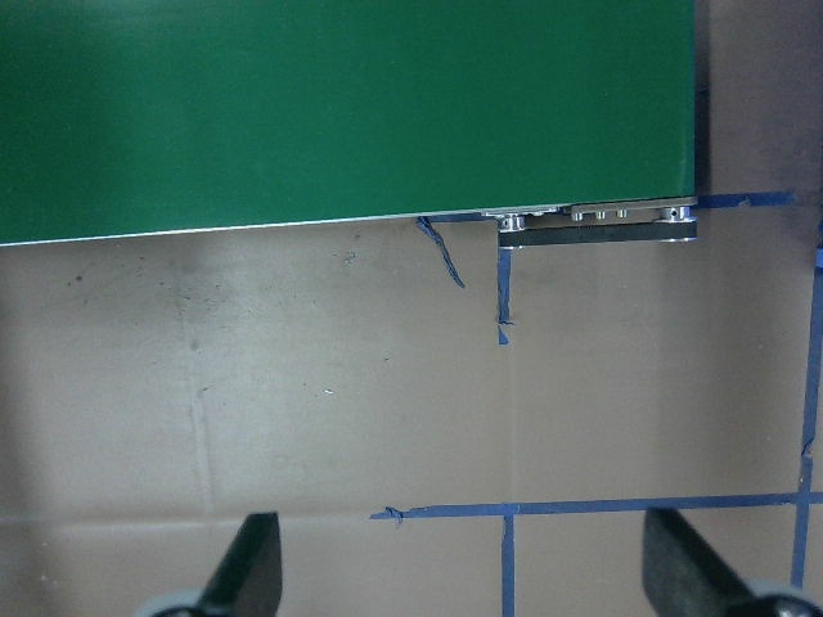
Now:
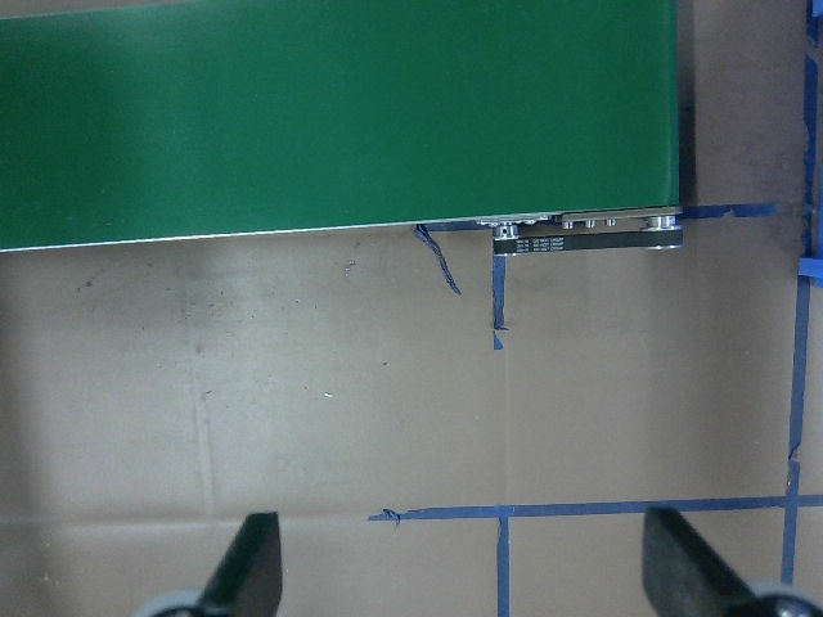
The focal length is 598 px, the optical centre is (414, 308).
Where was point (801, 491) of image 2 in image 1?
[814, 488]
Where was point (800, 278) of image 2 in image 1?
[817, 269]
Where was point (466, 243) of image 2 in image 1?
[470, 234]
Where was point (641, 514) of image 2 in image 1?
[643, 514]
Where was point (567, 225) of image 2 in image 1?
[577, 217]
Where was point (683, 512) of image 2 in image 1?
[689, 510]
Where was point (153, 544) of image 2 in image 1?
[151, 543]
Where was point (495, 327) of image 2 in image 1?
[500, 321]
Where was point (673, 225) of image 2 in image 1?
[687, 217]
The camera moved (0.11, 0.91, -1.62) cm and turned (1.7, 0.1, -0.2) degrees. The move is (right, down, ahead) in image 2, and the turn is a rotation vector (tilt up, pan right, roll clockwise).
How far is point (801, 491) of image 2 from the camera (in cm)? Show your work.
Same point in image 1: (814, 488)
Lens distortion: small
Without the rotation = (814, 488) rotated by (-1.7, -0.1, 0.2) degrees = (816, 509)
Parallax in y = 509 - 491 = 18 px
Pixels from centre = 509 - 308 = 201 px
Depth = (focal length * move down - pixels from centre * move ahead) / parallax = (598 * 0.91 - 201 * (-1.62)) / 18 = (544.18 - (-325.62)) / 18 = 869.8 / 18 = 48.3 cm
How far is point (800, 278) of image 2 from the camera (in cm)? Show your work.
Same point in image 1: (817, 269)
Lens distortion: small
Without the rotation = (817, 269) rotated by (-1.7, -0.1, 0.2) degrees = (815, 288)
Parallax in x = 815 - 800 = 15 px
Pixels from centre = 815 - 414 = 401 px
Depth = (focal length * move right - pixels from centre * move ahead) / parallax = (598 * 0.11 - 401 * (-1.62)) / 15 = (65.78 - (-649.62)) / 15 = 715.4 / 15 = 47.7 cm
